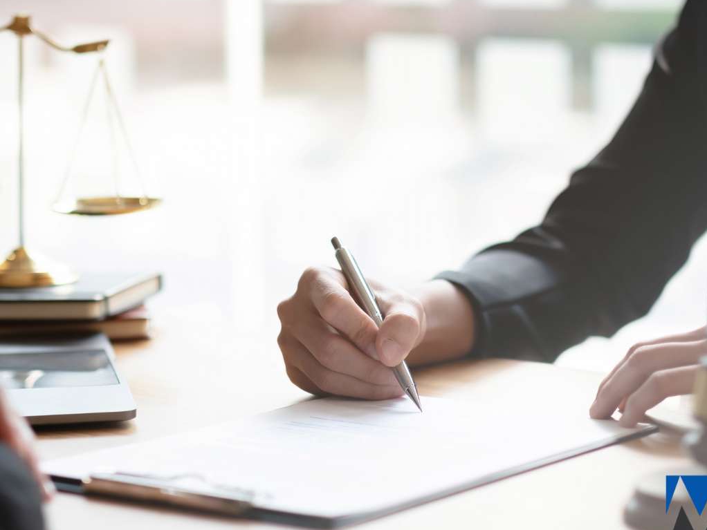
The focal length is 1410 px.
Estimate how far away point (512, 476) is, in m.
0.700
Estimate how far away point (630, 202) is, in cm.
112.4
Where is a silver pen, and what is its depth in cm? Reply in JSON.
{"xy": [373, 311], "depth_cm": 86.0}
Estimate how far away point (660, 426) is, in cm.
78.6
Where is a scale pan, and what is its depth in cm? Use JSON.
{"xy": [106, 205], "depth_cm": 114.4}
